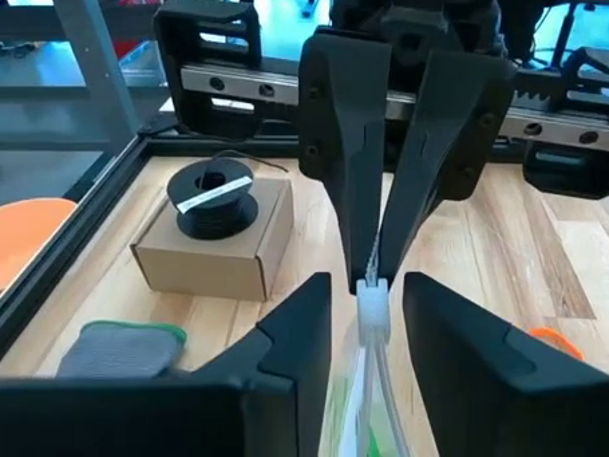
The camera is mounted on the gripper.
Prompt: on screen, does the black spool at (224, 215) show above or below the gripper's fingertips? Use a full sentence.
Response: The black spool at (224, 215) appears above the gripper's fingertips in the frame.

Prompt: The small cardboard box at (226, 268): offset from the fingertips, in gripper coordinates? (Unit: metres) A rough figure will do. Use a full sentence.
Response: It's 0.09 m to the left, 0.09 m down and 0.21 m forward in the gripper's frame.

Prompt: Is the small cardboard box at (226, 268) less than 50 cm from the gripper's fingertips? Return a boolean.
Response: true

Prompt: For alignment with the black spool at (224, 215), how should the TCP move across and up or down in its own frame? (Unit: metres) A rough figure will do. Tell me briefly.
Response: You'd move 0.10 m to the left and 0.06 m down.

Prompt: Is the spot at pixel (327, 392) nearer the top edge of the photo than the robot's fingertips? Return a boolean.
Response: False.

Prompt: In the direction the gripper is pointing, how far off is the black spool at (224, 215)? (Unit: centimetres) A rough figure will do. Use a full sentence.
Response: Along the gripper's pointing direction, the black spool at (224, 215) lies ahead of the fingertips by 22 cm.

